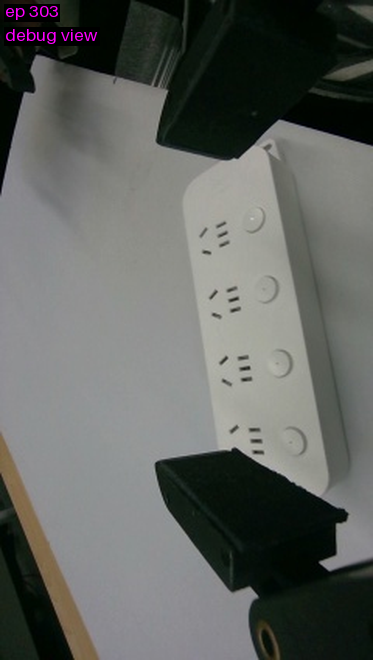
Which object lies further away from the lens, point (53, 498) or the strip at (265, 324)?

Point (53, 498)

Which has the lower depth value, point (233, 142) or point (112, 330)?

Point (233, 142)

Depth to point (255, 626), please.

About 2.4 inches

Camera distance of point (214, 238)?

About 8.5 inches

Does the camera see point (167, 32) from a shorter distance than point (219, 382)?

No

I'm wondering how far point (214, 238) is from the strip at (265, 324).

About 2.6 inches

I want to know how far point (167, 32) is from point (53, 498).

About 59.1 inches

